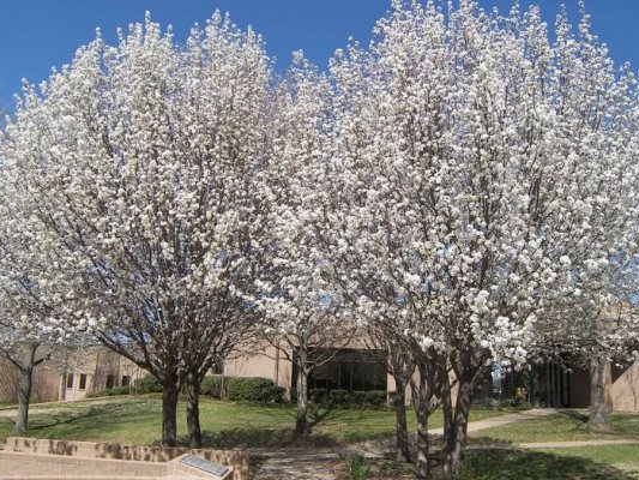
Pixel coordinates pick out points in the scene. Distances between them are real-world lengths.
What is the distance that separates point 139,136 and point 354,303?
17.4 ft

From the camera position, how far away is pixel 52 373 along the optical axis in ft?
162

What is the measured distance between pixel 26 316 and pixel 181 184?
456 cm

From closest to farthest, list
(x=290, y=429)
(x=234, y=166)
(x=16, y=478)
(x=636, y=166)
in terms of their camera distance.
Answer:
(x=16, y=478), (x=636, y=166), (x=234, y=166), (x=290, y=429)

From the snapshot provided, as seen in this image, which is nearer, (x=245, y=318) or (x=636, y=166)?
(x=636, y=166)

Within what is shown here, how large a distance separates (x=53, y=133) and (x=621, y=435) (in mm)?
18718

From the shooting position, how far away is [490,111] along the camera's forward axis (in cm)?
1197

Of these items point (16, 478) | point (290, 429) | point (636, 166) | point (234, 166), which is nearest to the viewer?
point (16, 478)

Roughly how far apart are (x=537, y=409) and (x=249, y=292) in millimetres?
22427

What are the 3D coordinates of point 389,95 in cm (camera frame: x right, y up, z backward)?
(120, 249, -1320)

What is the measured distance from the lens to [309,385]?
127 ft

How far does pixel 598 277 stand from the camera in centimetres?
1282

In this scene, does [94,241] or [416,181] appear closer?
[416,181]

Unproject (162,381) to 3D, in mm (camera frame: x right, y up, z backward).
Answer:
(-3343, -2998, -16279)

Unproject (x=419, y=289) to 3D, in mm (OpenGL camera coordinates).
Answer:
(1512, -756, -11664)

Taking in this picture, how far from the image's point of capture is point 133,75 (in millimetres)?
15486

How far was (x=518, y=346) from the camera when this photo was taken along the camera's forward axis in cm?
1020

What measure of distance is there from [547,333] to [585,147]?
3814mm

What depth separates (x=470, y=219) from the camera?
12.1 metres

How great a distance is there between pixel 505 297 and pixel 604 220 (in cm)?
261

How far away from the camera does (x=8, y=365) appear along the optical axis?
47.2 meters

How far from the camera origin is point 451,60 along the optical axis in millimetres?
13790
